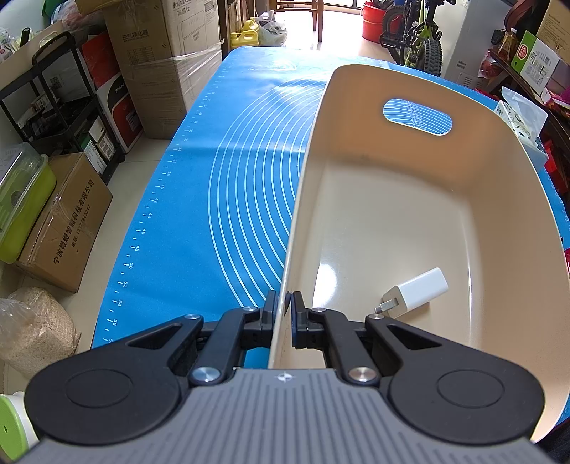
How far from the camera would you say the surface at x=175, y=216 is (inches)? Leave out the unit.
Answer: 10.1
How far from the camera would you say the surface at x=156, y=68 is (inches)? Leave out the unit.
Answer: 26.6
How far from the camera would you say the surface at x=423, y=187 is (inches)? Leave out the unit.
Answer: 11.0
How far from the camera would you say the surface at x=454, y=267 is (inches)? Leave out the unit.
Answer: 9.1
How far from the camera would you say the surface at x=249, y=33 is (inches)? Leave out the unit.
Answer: 42.5
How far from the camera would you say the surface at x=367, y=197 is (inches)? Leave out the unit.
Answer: 10.6
